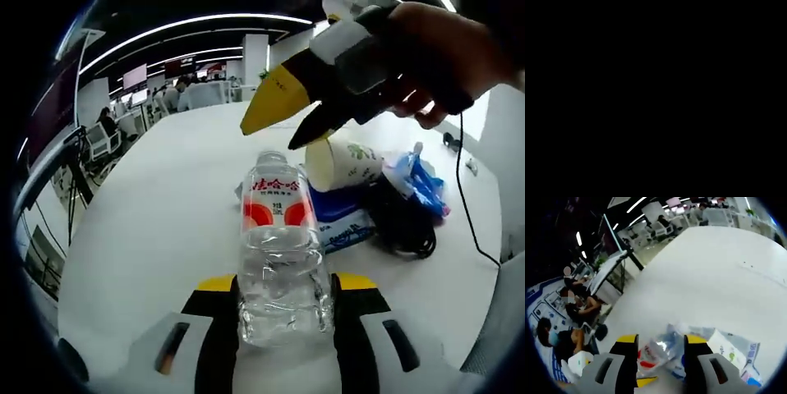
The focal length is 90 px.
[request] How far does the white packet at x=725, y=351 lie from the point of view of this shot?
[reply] ~72 millimetres
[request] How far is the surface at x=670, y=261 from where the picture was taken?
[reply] ~380 millimetres
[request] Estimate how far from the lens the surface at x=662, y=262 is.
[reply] ~408 millimetres
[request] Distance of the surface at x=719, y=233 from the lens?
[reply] ~358 millimetres
